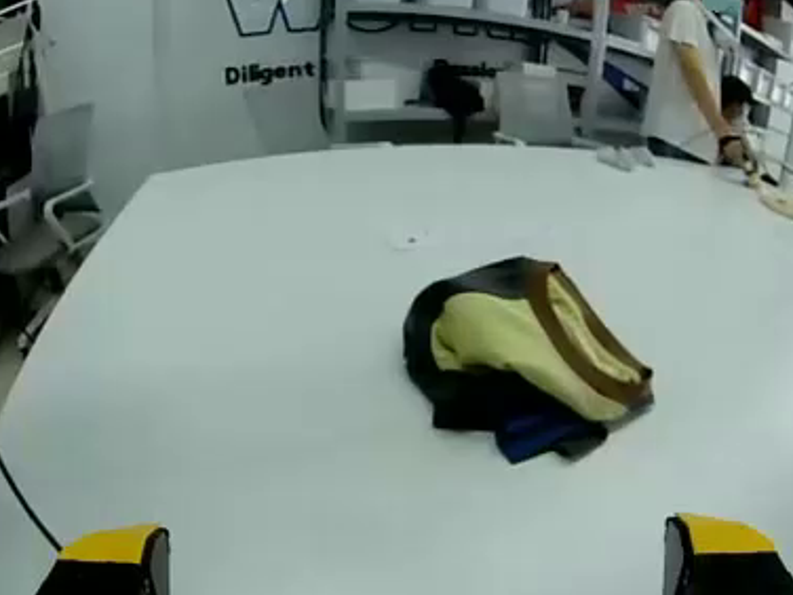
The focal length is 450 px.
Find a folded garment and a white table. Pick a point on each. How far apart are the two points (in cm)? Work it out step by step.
Folded garment: pixel (526, 359), depth ≈ 30.1 cm
White table: pixel (319, 454), depth ≈ 29.4 cm
Difference in the image plane ≈ 15.6 cm
Depth difference = 30.1 - 29.4 = 0.7 cm
Distance = √(difference in the image plane² + depth difference²) = √(15.6² + 0.7²) = 15.6 cm
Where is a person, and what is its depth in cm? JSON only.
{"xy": [694, 64], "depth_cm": 116.5}
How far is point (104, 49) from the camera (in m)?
1.567
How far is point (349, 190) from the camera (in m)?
0.762
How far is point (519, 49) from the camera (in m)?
2.617
